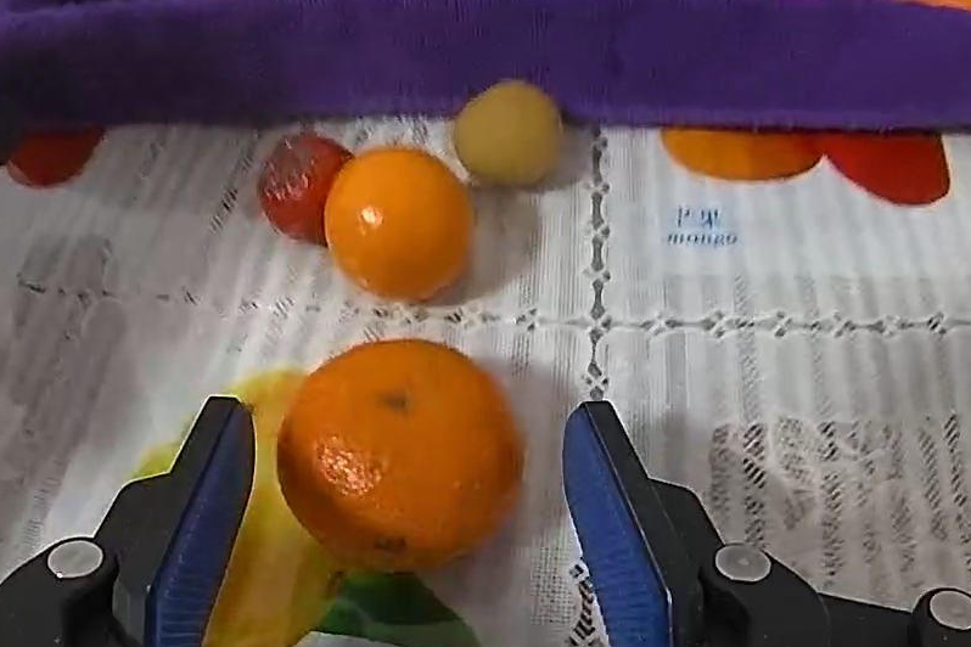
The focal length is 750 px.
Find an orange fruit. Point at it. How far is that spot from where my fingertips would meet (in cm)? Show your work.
Where the fingertips would meet: pixel (414, 433), depth: about 12.9 cm
Orange fruit: pixel (397, 439), depth: about 9.9 cm
Forward = object depth - fingertip depth = 9.9 - 12.9 = -3.0 cm
Right of the fingertips: about -0.3 cm
Down from the fingertips: about -0.8 cm
Distance = sqrt(forward^2 + right^2 + down^2) = sqrt((-3.0)^2 + (-0.3)^2 + (-0.8)^2) = 3.1 cm
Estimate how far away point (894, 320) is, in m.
0.140
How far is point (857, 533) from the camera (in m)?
0.113
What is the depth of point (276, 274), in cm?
17.4
